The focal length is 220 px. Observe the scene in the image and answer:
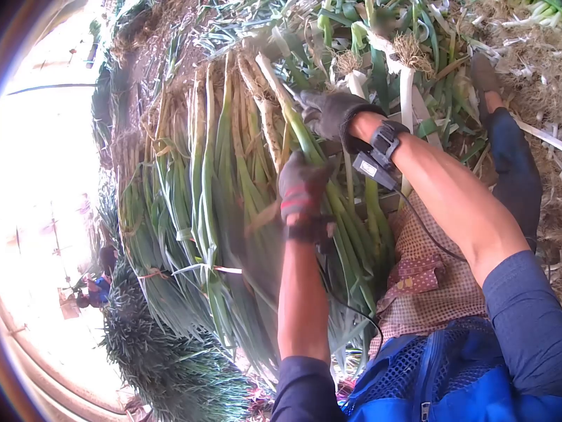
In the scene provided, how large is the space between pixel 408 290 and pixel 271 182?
1.192 feet

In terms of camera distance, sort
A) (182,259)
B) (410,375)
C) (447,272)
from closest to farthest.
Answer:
(410,375) < (447,272) < (182,259)

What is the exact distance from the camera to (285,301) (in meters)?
0.296

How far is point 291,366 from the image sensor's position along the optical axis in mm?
230

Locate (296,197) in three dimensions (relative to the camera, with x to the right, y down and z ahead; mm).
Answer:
(25, -21, 341)

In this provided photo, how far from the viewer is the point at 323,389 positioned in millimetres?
211

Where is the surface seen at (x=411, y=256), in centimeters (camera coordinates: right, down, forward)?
(23.5, 8.3, 33.3)

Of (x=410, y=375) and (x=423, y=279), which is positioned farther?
(x=423, y=279)

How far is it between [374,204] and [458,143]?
17.36 inches

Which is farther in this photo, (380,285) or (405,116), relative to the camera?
(380,285)

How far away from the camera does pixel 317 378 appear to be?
8.69 inches

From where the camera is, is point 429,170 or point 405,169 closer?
point 429,170

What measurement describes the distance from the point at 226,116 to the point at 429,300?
59.6cm

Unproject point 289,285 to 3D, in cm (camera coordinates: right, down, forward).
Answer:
(1.1, 10.9, 30.3)

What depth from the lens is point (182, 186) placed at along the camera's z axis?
1.852 feet

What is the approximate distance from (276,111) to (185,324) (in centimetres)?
92.3

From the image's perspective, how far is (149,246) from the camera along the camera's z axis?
71.6 centimetres

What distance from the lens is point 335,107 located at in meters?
0.277

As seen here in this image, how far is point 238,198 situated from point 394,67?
0.407m

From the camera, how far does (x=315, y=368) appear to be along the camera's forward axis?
9.11 inches

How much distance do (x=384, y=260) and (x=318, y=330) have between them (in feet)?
0.897

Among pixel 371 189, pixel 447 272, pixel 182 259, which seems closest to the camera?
pixel 447 272

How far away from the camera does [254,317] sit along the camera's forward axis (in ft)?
1.605
